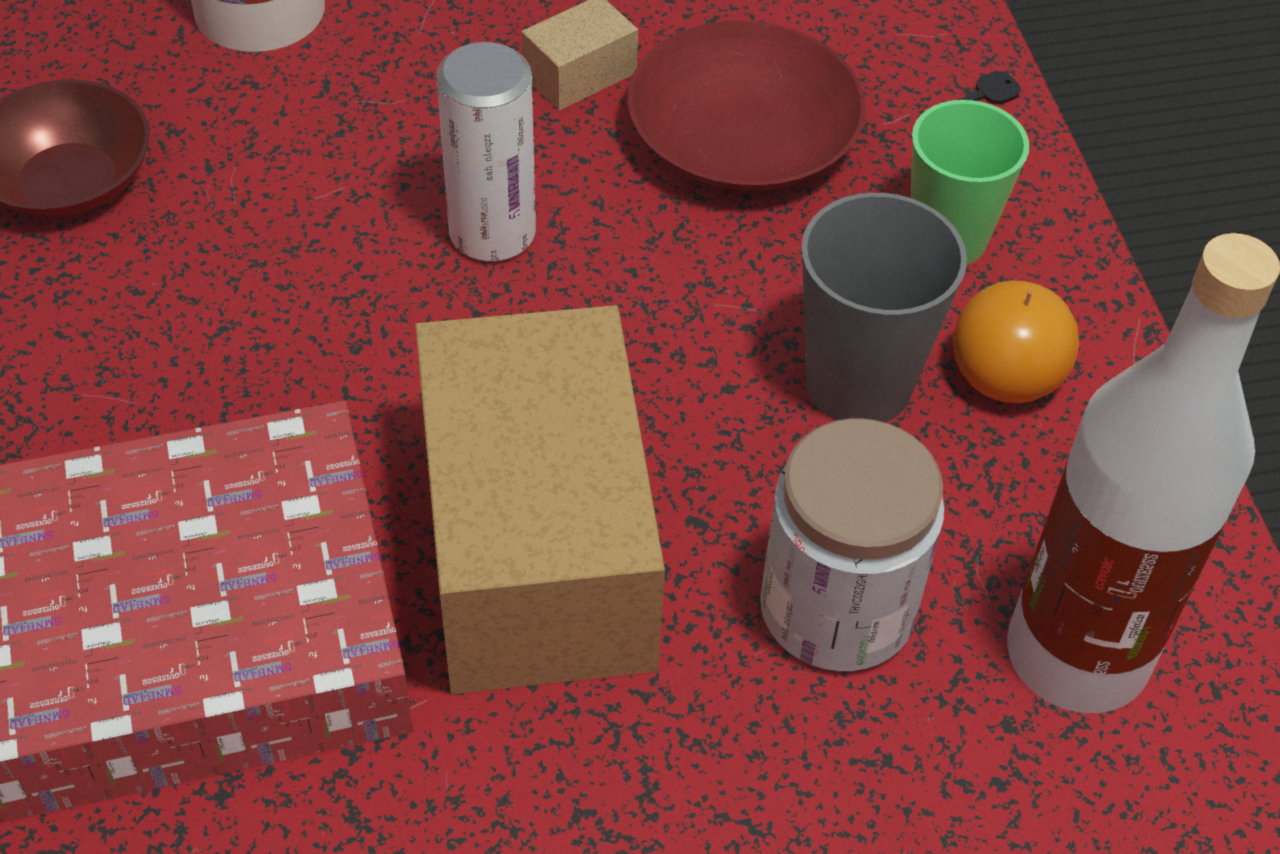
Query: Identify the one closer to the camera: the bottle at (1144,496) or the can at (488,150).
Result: bottle
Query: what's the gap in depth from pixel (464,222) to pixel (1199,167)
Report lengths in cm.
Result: 136.9
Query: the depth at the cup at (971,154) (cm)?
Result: 113.4
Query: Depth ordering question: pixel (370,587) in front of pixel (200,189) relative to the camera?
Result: Yes.
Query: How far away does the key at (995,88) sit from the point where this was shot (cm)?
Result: 123.5
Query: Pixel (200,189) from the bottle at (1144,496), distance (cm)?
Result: 63.4
